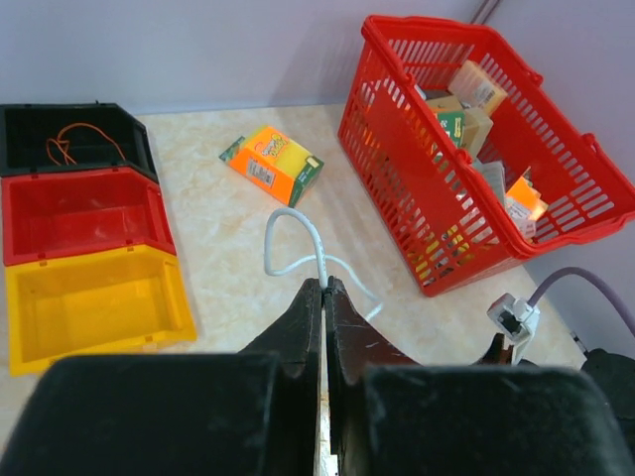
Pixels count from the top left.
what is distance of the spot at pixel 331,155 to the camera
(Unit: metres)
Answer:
0.769
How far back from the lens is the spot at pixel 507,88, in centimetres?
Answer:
73.2
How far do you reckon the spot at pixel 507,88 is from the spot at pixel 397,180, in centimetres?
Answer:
31.0
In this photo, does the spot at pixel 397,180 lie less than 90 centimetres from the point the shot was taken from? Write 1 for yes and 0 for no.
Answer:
1
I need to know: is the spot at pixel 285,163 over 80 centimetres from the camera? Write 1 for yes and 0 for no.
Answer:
0
